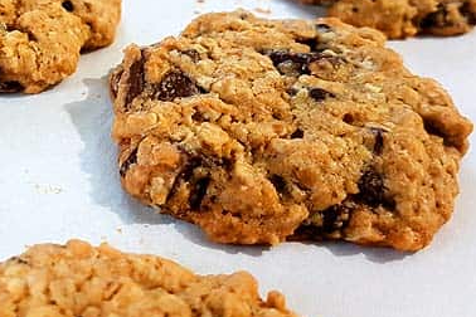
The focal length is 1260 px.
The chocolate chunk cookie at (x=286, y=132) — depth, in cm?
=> 23.4cm
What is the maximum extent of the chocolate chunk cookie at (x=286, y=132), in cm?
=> 6.5cm
